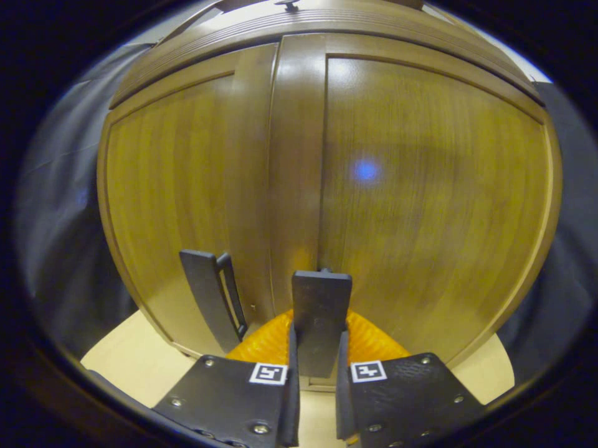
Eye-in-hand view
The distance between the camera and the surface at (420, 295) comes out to 12.9 centimetres.
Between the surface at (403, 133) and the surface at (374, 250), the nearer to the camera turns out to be the surface at (403, 133).
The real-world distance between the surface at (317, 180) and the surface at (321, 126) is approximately 3.9 centimetres.
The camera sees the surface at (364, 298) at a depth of 14.0 centimetres.
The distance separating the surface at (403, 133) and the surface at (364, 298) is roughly 13.7 centimetres.
